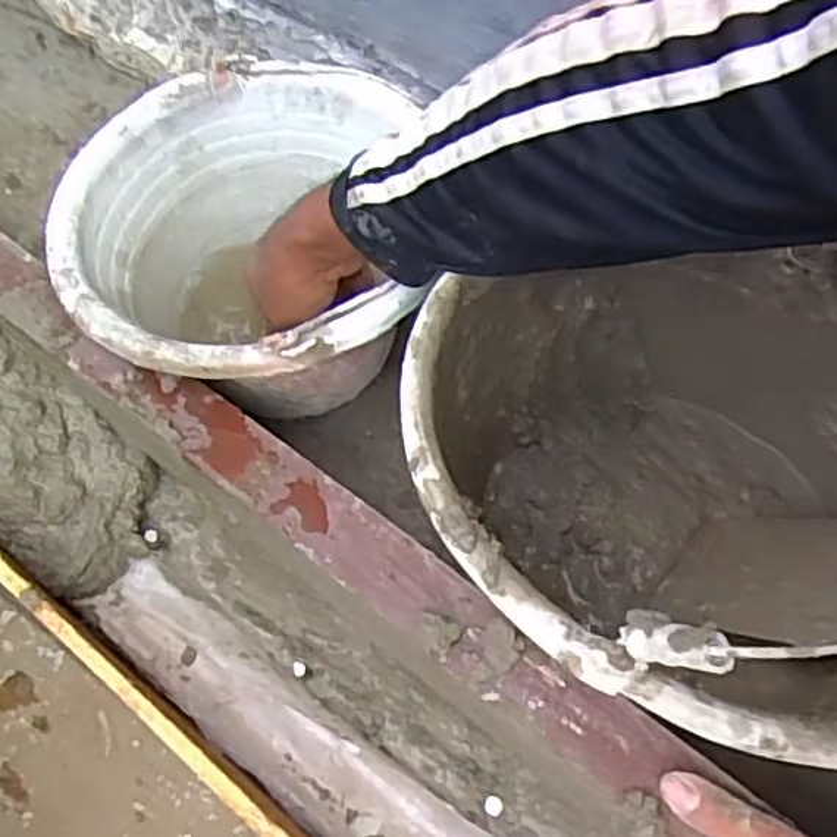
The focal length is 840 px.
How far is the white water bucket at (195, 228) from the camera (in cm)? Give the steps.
Edges: (51, 285), (431, 285)
Real size ~ 26.6 cm
Apparent size = 431 - 51 = 380 px
Distance from the camera = focal length * real size / apparent size = 840 * 26.6 / 380 = 58.8 cm
